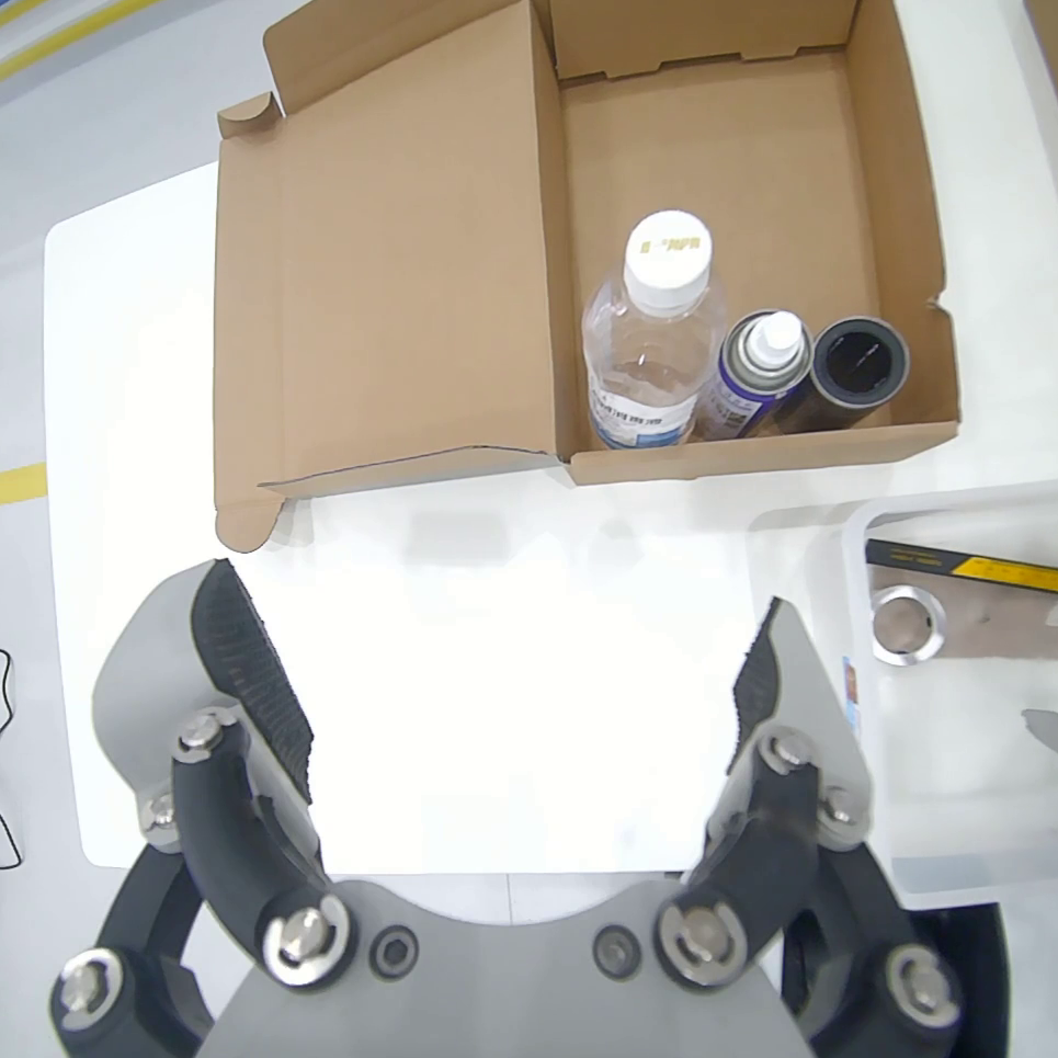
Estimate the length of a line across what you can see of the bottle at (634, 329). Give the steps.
Actual size ≈ 6.4 cm
Endpoints: (582, 329), (726, 329)
Apparent size = 726 - 582 = 144 px
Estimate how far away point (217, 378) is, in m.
0.40
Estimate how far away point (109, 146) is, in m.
1.38
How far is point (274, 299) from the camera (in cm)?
38.5
